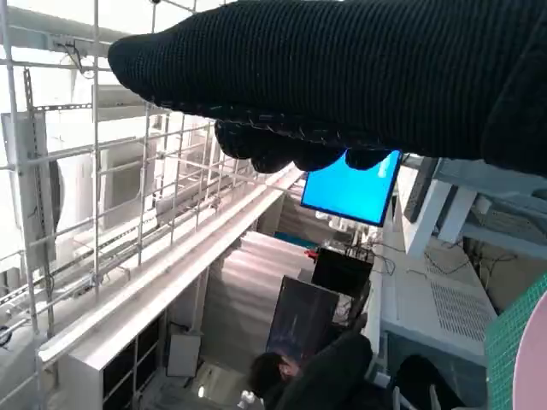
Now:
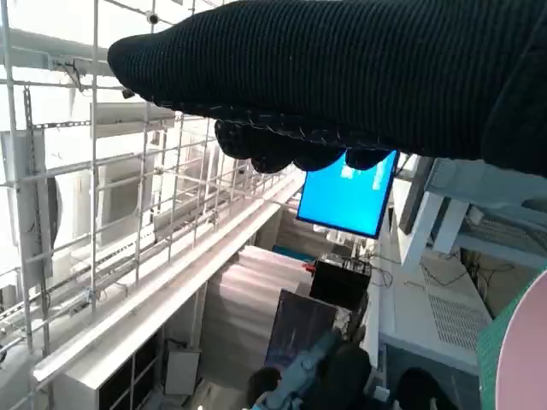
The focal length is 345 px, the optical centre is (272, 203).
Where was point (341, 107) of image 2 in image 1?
on the gripper
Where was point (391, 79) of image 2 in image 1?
on the gripper
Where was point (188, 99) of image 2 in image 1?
on the gripper
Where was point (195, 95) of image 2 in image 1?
on the gripper
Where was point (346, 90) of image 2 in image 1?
on the gripper
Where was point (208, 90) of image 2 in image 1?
on the gripper
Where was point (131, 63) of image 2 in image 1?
on the gripper
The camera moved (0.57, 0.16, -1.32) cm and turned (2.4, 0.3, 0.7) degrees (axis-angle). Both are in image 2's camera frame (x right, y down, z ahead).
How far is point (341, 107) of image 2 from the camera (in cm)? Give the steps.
Same point in image 1: it moves with the camera, so can't triangulate
Depth by eye ≈ 6.0 cm
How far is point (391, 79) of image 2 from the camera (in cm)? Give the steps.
Same point in image 1: it moves with the camera, so can't triangulate
Depth by eye ≈ 5.5 cm
